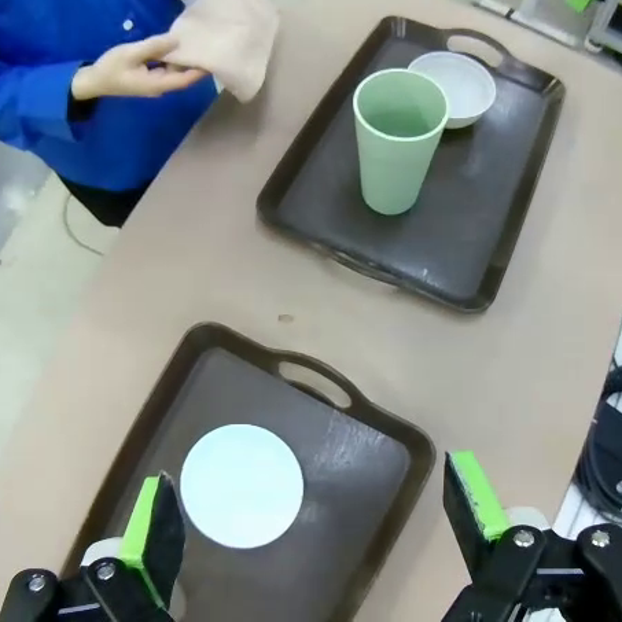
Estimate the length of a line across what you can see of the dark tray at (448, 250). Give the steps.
Physical size ≈ 28.5 cm
Edge pixels: (313, 113), (532, 195)
Size in the image = √((532 - 313)² + (195 - 113)²) = 234 px
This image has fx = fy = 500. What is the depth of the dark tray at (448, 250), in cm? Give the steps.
Distance from the camera = focal length · physical size / size in the image = 500 · 28.5 / 234 = 60.9 cm
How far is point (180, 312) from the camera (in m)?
0.533
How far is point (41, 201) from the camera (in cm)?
155.9
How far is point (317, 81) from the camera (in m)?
0.635
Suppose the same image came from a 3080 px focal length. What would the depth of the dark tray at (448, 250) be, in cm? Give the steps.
Distance from the camera = focal length · physical size / size in the image = 3080 · 28.5 / 234 = 375.1 cm
